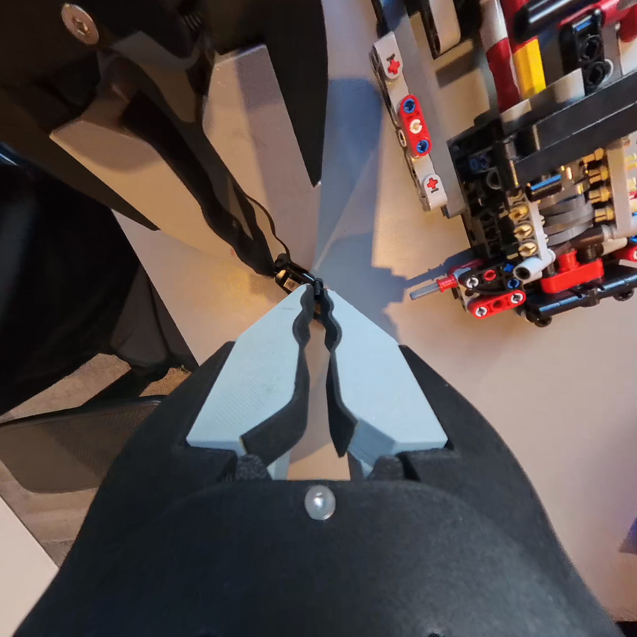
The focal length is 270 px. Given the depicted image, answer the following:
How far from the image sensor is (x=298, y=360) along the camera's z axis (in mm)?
90

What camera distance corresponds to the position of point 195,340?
18.9cm

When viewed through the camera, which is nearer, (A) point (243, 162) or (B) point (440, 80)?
(A) point (243, 162)

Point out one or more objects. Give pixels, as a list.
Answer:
- thin black pin (316,288)

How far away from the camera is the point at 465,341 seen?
0.168 metres

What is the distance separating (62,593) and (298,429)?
48mm

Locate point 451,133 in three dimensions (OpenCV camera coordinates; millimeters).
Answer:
(64, -89, 128)

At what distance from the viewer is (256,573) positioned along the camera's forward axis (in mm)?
41

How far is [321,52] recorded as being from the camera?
0.063 metres

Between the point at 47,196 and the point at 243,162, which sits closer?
the point at 243,162

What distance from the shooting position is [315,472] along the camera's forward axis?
0.226m

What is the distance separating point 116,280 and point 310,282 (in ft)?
0.709

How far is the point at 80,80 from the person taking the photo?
0.213 ft

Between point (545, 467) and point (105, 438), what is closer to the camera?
point (545, 467)

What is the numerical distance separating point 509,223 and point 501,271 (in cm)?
2.2

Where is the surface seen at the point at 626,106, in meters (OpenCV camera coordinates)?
(0.091, -0.063, 0.079)

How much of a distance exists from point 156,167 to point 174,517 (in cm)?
9.5

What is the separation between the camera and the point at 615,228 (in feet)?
0.348
